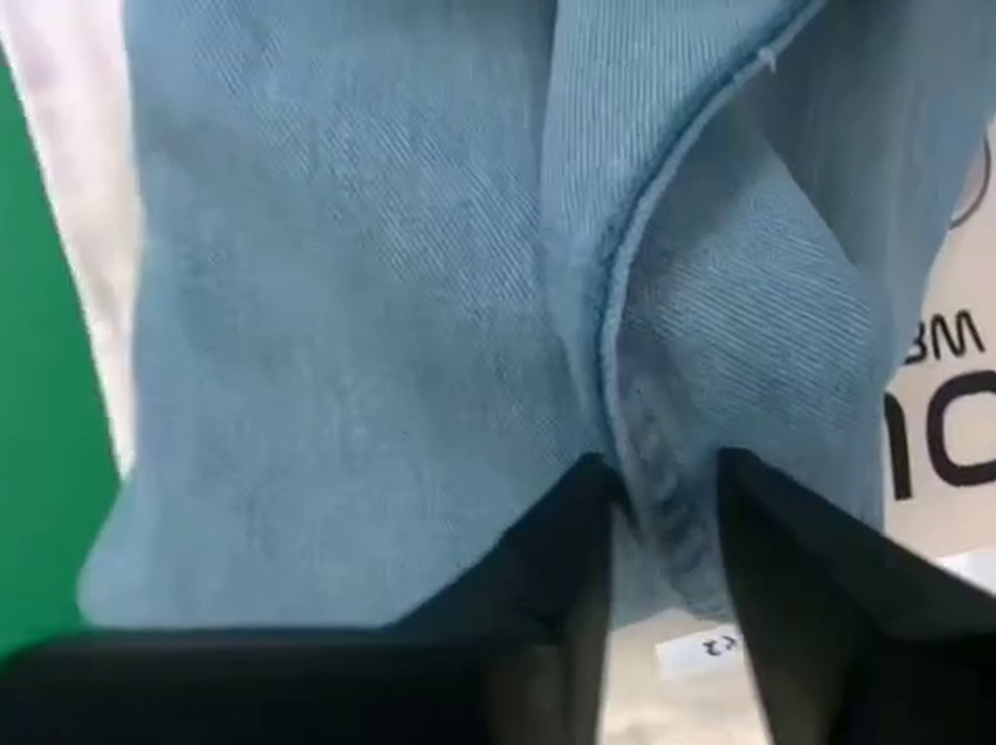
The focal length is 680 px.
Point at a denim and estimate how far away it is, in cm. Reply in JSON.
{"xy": [596, 153], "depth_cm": 10.3}
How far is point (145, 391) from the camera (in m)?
0.14
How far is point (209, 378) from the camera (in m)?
0.14
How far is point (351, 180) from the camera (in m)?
0.13
